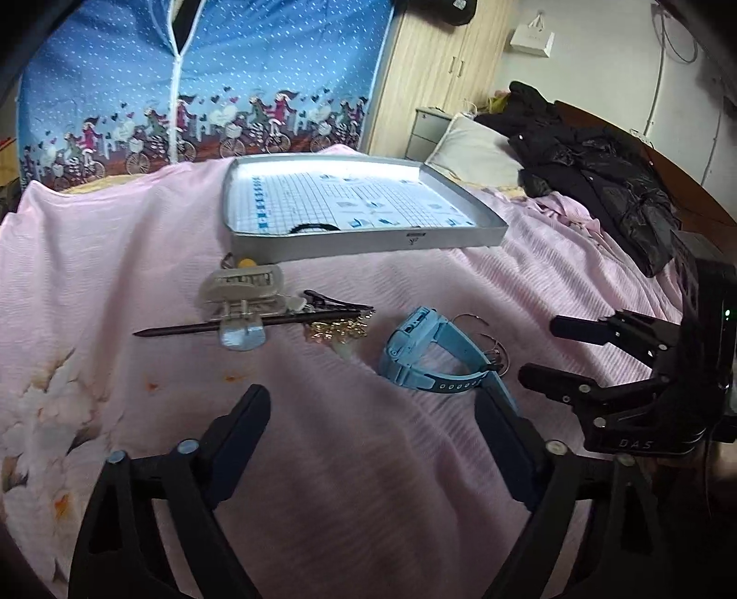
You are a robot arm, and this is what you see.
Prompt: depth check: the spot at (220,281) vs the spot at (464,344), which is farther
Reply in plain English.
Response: The spot at (464,344), by depth.

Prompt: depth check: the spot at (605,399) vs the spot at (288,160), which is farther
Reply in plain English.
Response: The spot at (288,160), by depth.

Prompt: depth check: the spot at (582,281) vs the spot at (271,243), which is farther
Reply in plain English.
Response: The spot at (582,281), by depth.

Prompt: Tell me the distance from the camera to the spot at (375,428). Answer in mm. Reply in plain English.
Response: Somewhere near 141 mm.

